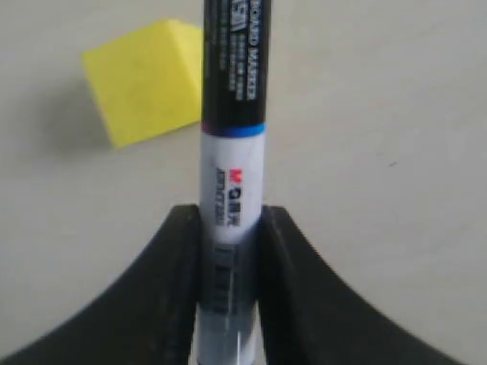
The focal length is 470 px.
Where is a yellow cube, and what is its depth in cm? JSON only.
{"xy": [144, 75], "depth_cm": 26.7}
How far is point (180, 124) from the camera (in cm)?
26.2
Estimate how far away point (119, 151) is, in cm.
33.6
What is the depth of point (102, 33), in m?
0.330
